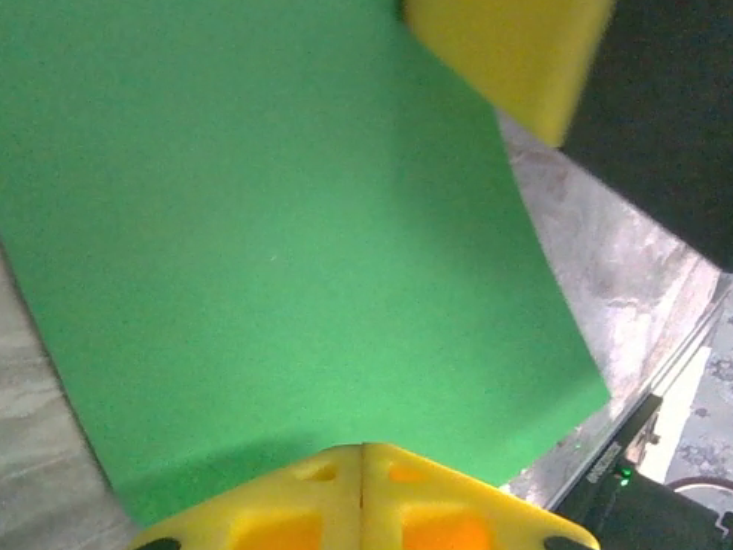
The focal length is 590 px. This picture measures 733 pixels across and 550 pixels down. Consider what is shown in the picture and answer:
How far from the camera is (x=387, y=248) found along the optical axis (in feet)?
0.409

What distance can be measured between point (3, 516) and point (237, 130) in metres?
0.063

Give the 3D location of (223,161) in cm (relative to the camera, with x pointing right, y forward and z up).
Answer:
(-2.1, 8.6, 1.7)

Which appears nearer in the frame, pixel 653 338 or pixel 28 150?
pixel 28 150

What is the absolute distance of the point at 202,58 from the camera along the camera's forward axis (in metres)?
0.078

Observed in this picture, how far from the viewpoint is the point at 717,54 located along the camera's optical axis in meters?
0.076

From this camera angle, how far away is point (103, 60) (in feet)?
0.223

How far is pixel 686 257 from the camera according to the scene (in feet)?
1.199

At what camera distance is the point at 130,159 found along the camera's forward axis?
0.246ft

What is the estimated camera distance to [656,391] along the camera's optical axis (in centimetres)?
45.2

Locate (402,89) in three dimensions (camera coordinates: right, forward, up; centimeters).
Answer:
(0.7, 11.1, 3.5)

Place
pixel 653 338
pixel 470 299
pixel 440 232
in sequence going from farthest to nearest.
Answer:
1. pixel 653 338
2. pixel 470 299
3. pixel 440 232

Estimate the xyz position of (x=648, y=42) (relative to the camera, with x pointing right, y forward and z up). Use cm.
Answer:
(3.7, 7.7, 3.1)

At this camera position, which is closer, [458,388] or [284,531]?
[284,531]

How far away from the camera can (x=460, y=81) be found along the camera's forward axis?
0.406 ft

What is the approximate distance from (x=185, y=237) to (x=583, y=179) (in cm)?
15.0

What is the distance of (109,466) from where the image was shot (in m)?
0.089

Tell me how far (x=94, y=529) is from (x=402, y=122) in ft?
0.293

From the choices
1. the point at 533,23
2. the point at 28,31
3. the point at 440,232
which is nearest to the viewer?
the point at 28,31

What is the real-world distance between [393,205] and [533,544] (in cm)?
7.4

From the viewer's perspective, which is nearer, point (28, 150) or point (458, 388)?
point (28, 150)

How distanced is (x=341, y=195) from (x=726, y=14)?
64 millimetres

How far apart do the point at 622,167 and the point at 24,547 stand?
0.102 m
